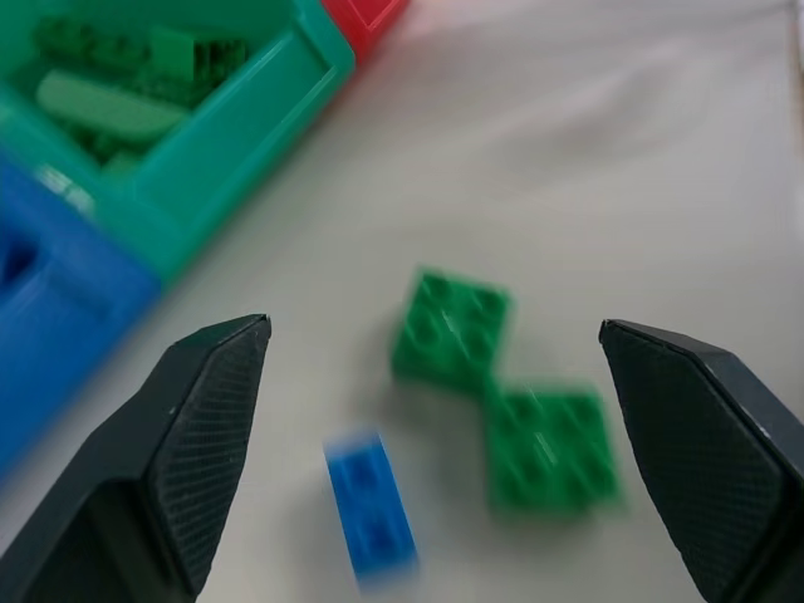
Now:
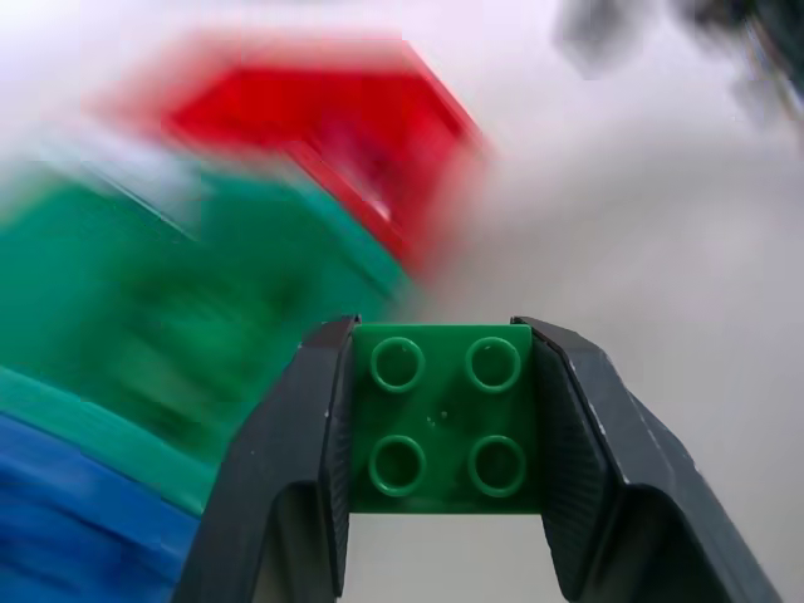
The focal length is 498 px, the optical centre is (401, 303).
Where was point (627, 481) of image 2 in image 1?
on the gripper
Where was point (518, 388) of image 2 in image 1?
on the gripper
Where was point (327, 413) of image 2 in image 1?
on the gripper
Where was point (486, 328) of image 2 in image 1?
moved
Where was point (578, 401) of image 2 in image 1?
on the gripper
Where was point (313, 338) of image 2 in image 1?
on the gripper
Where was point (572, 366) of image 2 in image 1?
on the gripper
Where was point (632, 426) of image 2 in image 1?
on the gripper
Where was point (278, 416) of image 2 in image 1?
on the gripper
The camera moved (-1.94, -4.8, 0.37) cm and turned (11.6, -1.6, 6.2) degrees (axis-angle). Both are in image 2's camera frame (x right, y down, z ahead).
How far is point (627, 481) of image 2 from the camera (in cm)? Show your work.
Same point in image 1: it moves with the camera, so can't triangulate
Depth ≈ 5.5 cm
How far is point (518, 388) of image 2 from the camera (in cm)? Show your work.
Same point in image 1: it moves with the camera, so can't triangulate
Depth ≈ 8.0 cm
